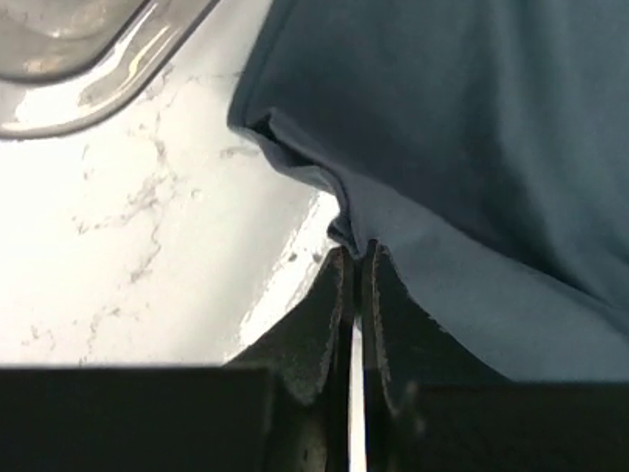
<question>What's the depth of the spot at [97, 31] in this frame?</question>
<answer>Its depth is about 246 mm.</answer>
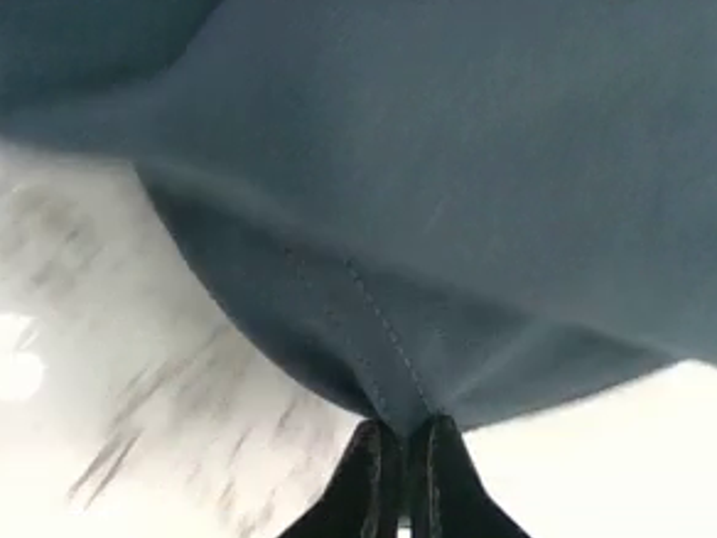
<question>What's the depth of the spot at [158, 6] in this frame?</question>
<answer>Its depth is about 133 mm.</answer>
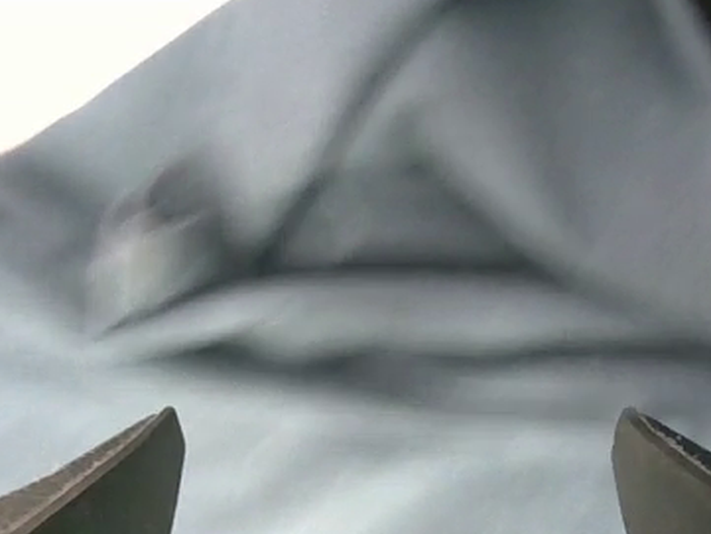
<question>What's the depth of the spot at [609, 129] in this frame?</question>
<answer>Its depth is about 158 mm.</answer>
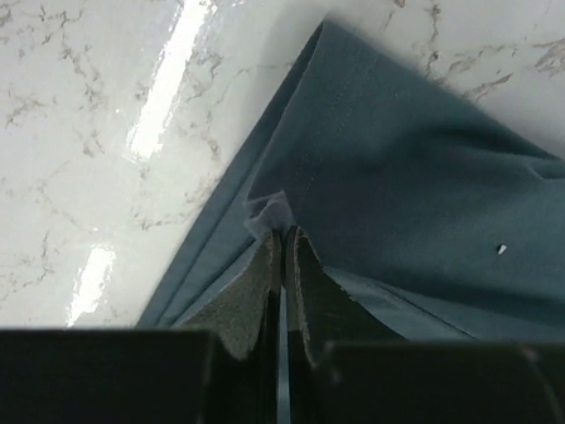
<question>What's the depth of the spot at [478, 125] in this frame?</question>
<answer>Its depth is about 185 mm.</answer>
